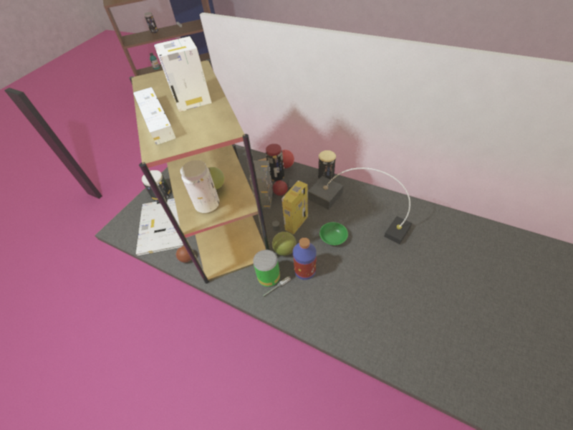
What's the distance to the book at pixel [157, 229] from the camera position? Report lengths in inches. 46.0 in
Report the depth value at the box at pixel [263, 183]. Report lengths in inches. 43.5 in
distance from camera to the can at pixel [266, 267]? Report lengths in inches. 36.4 in
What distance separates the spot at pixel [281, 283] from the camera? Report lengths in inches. 39.3 in
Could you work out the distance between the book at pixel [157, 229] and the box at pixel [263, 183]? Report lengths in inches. 17.3 in
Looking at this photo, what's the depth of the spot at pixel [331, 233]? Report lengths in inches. 44.0 in
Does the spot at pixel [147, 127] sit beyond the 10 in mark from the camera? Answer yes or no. yes
